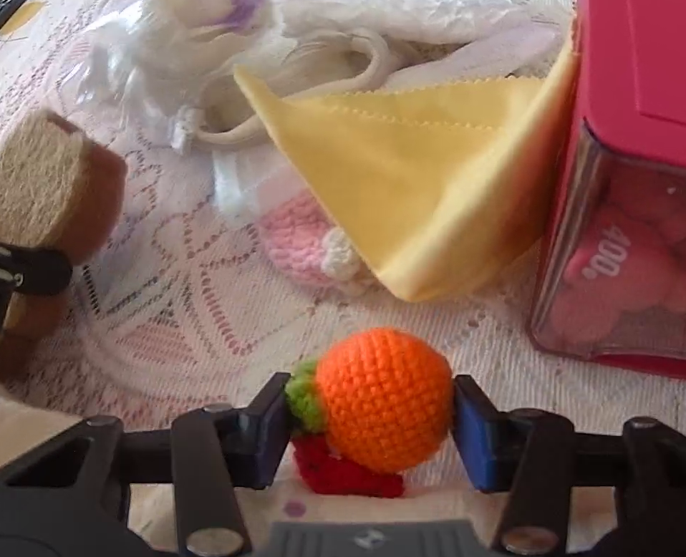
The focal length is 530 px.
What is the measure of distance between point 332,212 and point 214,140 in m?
0.07

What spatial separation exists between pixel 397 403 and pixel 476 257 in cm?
6.7

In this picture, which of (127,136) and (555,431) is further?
(127,136)

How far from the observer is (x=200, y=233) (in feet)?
0.80

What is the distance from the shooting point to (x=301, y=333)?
212 mm

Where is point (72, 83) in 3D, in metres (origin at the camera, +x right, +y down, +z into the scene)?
(-0.192, -0.135, 0.327)

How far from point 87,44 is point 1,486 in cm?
38.3

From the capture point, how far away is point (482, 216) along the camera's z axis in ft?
0.51

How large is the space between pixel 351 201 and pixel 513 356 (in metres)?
0.08

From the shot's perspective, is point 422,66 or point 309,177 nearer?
point 309,177

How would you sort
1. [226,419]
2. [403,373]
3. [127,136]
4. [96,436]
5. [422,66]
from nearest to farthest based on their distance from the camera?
[96,436] → [226,419] → [403,373] → [422,66] → [127,136]

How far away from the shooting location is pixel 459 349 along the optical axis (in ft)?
0.64

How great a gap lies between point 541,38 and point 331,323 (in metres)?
0.17

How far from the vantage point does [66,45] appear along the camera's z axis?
35.9cm

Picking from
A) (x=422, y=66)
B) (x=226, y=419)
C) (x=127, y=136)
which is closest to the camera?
(x=226, y=419)

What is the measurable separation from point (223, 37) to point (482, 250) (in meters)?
0.15

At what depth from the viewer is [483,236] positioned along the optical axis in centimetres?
16.1

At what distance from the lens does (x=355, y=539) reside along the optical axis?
5.7 centimetres

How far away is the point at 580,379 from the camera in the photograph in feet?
0.60

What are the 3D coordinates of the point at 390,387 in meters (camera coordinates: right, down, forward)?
(0.011, 0.025, 0.121)

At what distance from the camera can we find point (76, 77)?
329 millimetres

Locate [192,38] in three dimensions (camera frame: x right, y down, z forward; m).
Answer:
(-0.067, -0.104, 0.213)
